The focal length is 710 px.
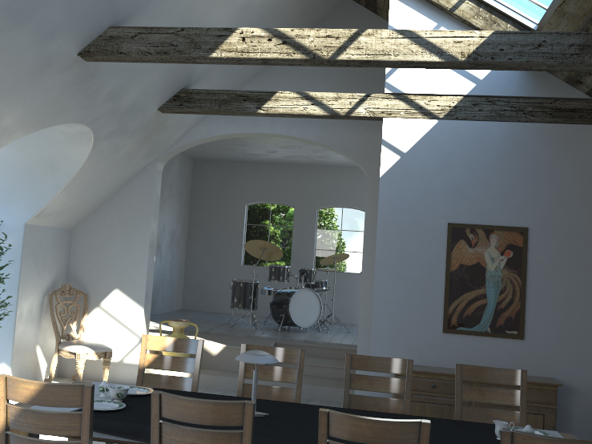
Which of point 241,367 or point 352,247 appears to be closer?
point 241,367

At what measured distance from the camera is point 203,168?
13.9 m

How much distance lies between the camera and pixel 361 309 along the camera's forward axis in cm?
823

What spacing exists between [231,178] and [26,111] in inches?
324

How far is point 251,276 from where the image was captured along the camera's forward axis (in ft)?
44.8

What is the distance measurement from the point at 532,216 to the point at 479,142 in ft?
2.82

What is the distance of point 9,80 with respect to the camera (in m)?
5.09

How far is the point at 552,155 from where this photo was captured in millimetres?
6836

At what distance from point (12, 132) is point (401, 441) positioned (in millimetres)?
4249

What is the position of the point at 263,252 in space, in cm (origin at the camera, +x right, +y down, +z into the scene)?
(-51, 48, 1109)

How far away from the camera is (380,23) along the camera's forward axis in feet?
27.6

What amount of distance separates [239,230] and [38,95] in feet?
27.3

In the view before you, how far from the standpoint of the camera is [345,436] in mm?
3035

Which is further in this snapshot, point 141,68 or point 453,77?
point 453,77

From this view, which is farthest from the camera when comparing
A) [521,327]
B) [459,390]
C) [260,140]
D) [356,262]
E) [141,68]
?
[356,262]

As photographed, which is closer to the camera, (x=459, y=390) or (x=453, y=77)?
(x=459, y=390)

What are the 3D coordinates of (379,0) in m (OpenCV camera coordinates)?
(0.93, -2.47, 7.89)

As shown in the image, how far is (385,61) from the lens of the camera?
5.12 metres

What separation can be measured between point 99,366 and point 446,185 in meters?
4.67

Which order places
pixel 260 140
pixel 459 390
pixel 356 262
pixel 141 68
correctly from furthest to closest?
pixel 356 262
pixel 260 140
pixel 141 68
pixel 459 390

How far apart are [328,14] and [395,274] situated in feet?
11.1

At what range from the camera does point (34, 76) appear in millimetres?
5269

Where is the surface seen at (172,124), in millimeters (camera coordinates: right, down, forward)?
(-1412, -1114, 8043)
